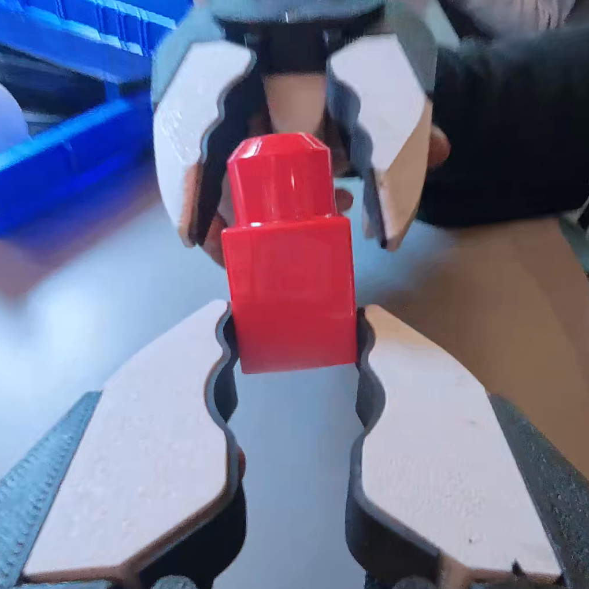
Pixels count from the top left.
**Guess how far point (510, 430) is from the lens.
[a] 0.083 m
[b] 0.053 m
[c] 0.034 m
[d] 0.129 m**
a

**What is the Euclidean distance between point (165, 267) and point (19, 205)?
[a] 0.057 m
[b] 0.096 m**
b

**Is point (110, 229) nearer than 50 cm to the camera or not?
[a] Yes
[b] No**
a

